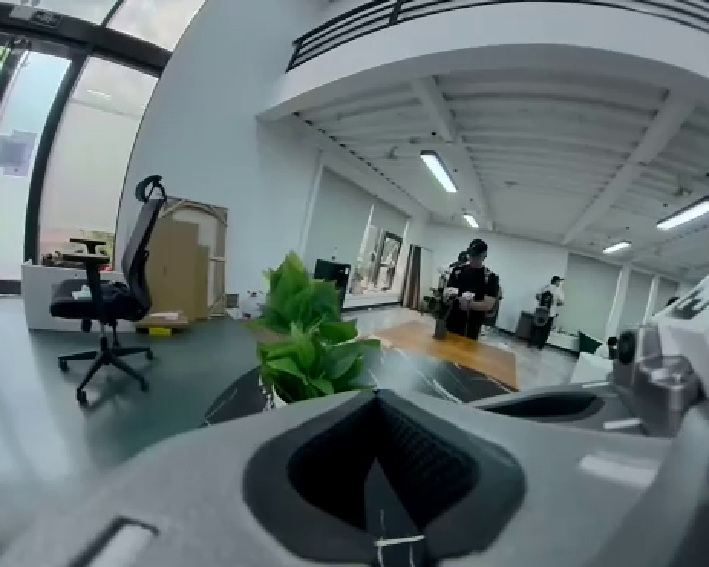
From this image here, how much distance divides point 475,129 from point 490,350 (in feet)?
7.38

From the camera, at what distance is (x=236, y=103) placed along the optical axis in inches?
82.52

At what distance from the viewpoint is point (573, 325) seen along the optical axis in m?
4.21

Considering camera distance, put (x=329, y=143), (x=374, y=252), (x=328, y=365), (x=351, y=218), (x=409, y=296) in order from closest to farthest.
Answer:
(x=328, y=365), (x=329, y=143), (x=351, y=218), (x=374, y=252), (x=409, y=296)

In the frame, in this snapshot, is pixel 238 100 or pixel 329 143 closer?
pixel 238 100

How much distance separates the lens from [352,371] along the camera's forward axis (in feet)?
1.03

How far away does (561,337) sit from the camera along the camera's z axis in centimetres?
440.7

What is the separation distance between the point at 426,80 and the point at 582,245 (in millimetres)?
5514

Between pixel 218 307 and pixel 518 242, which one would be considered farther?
pixel 518 242

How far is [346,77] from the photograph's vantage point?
1.46 metres

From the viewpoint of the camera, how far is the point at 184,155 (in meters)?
1.92

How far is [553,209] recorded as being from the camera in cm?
313.7

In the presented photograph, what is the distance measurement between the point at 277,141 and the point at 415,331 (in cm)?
280.5

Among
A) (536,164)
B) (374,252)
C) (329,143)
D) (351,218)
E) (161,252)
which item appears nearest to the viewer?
(161,252)

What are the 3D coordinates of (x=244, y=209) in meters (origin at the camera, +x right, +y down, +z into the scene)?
(-1.335, -0.886, 2.608)

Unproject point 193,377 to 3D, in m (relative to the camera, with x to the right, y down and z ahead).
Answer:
(-1.096, 0.632, 1.359)

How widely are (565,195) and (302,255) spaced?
13.601 ft

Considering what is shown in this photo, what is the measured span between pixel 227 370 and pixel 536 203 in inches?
191.71

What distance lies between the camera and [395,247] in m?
5.58

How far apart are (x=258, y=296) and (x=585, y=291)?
6.88m

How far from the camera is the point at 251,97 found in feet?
7.17

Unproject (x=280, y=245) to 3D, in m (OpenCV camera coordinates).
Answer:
(-1.028, -0.521, 3.158)

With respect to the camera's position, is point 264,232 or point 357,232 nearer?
point 264,232
